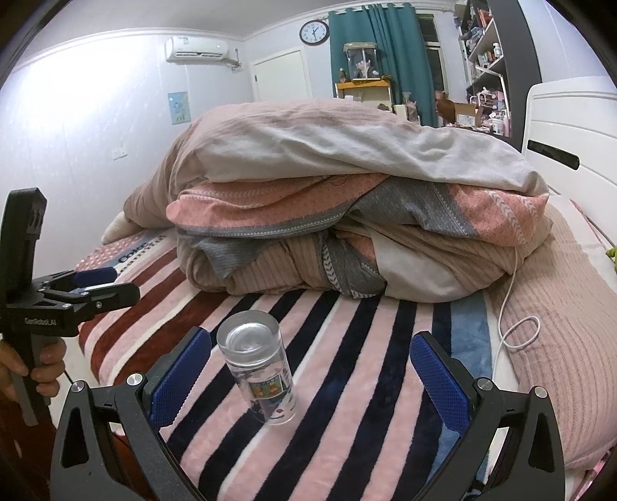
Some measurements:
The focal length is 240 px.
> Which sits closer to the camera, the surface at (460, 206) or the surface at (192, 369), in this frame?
the surface at (192, 369)
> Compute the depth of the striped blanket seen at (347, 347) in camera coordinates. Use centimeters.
32.4 centimetres
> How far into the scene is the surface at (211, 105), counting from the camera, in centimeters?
234.9 centimetres
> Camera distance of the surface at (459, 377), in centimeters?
6.8 centimetres
